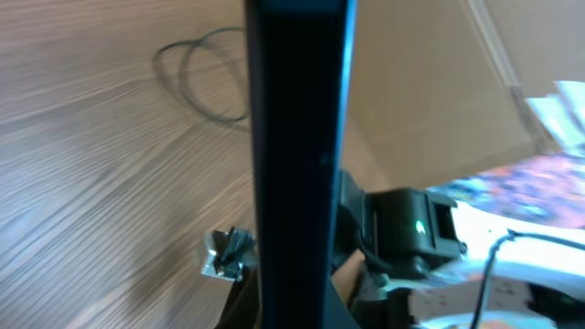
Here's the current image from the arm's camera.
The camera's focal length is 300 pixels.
Depth check: which is nearer the camera, the spot at pixel column 196, row 36 or the spot at pixel column 16, row 82? Tell me briefly.

The spot at pixel column 16, row 82 is the nearer one.

At what distance from the camera does the spot at pixel column 208, row 178 appear, in millimeters? Tell me briefly.

It's about 492 millimeters away.

Estimate depth: the spot at pixel column 84, row 102. Give it in millimeters. Tell me briefly.

I'd say 388 millimeters.

What distance is the spot at pixel column 196, row 29 from the camera at, in millimeters? Tell me briefly.

Estimated at 591 millimeters.

Judge whether the spot at pixel column 377, row 255 lies more than 200 millimeters away from the camera. True or false?

true

At what distance from the camera does the spot at pixel column 552, row 26 appear, in millimeters? Tell me briefly.

About 706 millimeters from the camera.

